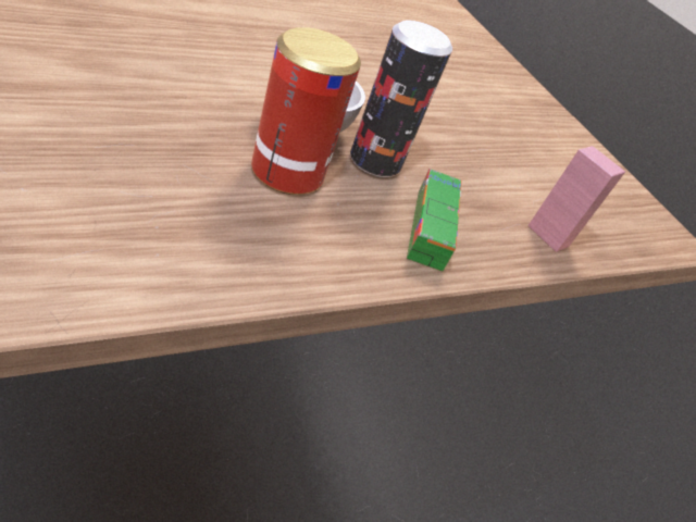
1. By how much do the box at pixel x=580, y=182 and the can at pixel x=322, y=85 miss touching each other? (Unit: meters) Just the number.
0.207
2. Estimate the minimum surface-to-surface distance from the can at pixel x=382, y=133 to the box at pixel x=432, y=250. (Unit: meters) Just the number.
0.026
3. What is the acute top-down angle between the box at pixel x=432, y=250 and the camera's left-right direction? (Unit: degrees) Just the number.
79
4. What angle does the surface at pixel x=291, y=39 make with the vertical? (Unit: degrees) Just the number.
90
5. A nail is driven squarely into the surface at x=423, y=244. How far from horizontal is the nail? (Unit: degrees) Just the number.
1
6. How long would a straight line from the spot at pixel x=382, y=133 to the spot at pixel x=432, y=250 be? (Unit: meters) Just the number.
0.122
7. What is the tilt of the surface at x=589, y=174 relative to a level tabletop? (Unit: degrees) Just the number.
90
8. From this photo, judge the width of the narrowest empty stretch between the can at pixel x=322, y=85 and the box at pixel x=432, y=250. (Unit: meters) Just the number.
0.087
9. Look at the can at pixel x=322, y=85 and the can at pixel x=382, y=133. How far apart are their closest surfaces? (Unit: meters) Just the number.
0.038
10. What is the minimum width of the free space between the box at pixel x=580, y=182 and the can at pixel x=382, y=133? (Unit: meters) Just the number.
0.135
